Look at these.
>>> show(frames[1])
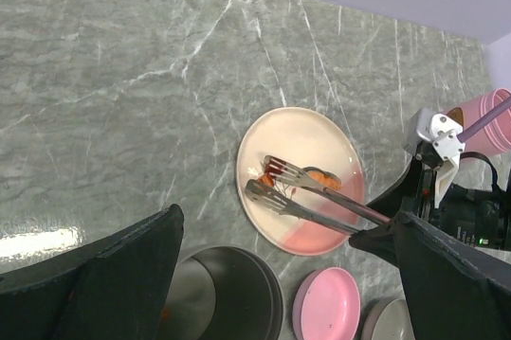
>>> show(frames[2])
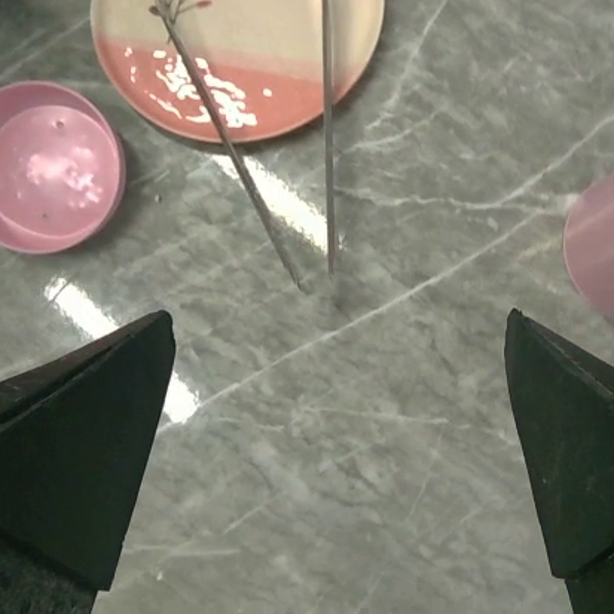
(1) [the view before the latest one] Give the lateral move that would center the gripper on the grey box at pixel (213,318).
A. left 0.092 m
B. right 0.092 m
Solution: A
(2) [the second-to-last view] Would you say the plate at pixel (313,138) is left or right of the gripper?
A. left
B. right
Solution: B
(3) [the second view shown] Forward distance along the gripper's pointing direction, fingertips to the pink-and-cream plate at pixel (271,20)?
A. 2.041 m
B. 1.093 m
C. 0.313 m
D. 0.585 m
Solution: C
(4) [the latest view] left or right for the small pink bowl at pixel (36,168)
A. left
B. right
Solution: A
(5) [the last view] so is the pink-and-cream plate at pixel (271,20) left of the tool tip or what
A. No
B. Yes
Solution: B
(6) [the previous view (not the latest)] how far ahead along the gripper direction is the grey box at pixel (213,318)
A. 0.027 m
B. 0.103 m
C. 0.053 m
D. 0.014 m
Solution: C
